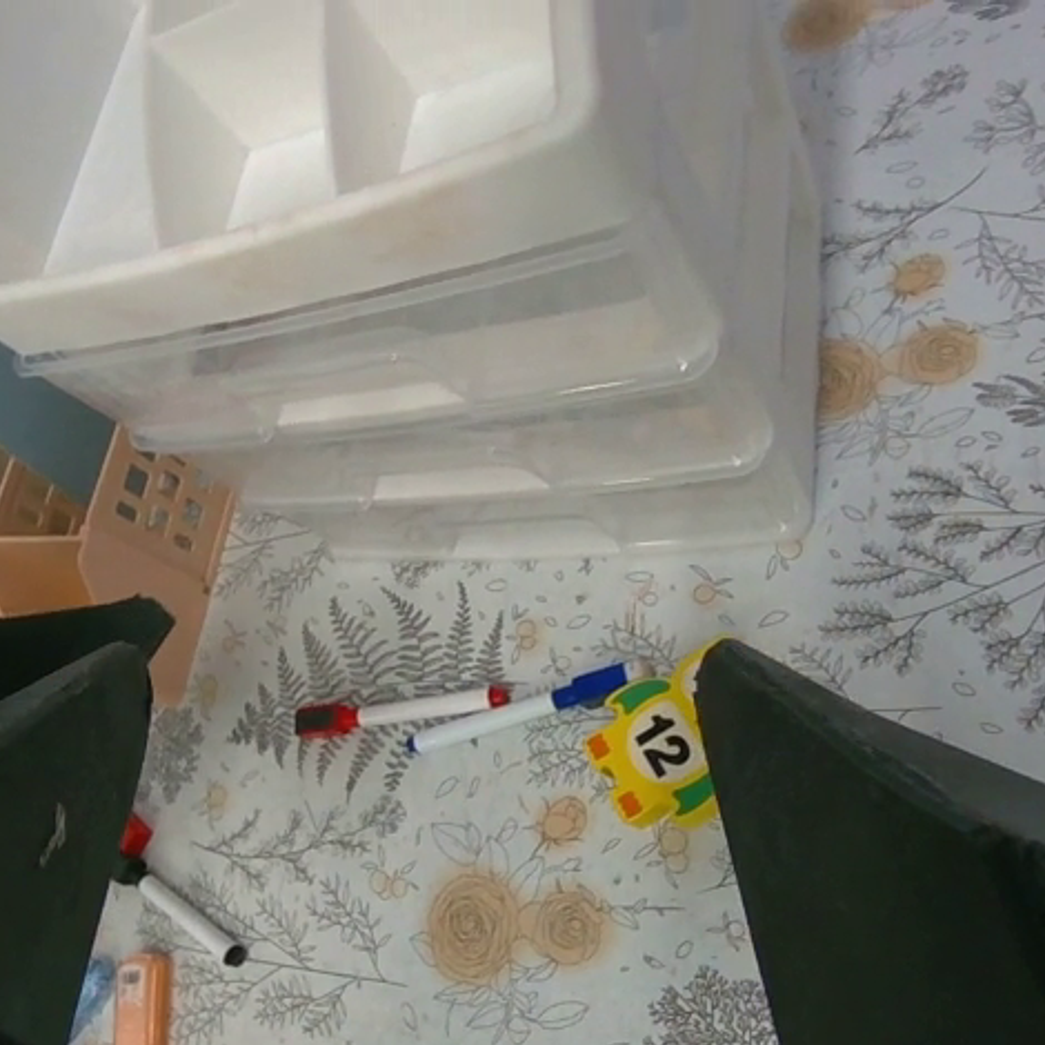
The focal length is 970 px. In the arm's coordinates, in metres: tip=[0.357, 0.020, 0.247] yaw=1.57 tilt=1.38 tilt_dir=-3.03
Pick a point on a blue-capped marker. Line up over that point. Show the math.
Blue-capped marker: pixel (596, 683)
Where the gripper would land: (775, 868)
Error right in the picture ≈ -0.055 m
Error up in the picture ≈ 0.074 m
Picture right, in the arm's axes = (cos(yaw), sin(yaw)) = (cos(1.57), sin(1.57)) = (0.001, 1.000)
Picture up, in the arm's axes = (-sin(yaw), cos(yaw)) = (-1.000, 0.001)
Move = error right · picture right + error up · picture up = -0.055 · (0.001, 1.000) + 0.074 · (-1.000, 0.001) = (-0.074, -0.055) m
Target = tip + move = (0.357, 0.020) + (-0.074, -0.055) = (0.283, -0.035) m
Length of the move = √((-0.074)² + (-0.055)²) = 0.092 m
Already lined up (within 0.02 m)? 0.092 ≥ 0.02, so no
